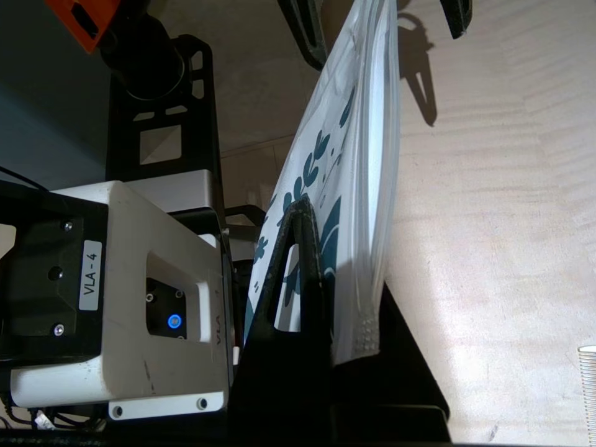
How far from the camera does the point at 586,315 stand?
0.26 metres

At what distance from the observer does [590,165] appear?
294 millimetres

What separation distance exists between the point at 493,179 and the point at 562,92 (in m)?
0.09

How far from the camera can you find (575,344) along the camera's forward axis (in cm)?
26.0

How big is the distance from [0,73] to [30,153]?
293 mm

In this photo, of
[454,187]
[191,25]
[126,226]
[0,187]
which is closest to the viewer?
[0,187]

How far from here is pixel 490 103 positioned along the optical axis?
0.32m

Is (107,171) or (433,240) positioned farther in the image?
(107,171)

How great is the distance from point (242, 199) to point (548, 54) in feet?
3.11

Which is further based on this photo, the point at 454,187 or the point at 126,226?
the point at 454,187

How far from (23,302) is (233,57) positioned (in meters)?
1.34

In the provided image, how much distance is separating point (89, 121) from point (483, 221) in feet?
3.48

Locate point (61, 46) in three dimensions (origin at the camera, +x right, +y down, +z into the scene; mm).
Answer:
(-561, -418, 919)

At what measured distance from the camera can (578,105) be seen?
0.31 metres

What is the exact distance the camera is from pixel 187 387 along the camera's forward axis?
330 mm

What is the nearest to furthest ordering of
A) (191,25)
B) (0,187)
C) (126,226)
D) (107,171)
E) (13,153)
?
(0,187) → (126,226) → (107,171) → (13,153) → (191,25)

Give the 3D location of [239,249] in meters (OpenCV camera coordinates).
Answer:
(-0.130, 0.056, 0.879)

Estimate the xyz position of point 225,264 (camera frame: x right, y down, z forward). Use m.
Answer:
(-0.091, 0.051, 0.493)

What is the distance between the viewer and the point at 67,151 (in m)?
1.08

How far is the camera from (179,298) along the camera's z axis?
1.568 ft

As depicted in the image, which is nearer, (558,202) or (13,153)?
(558,202)

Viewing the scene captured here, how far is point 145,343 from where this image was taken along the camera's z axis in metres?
0.27

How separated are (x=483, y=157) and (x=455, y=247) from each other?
75 mm
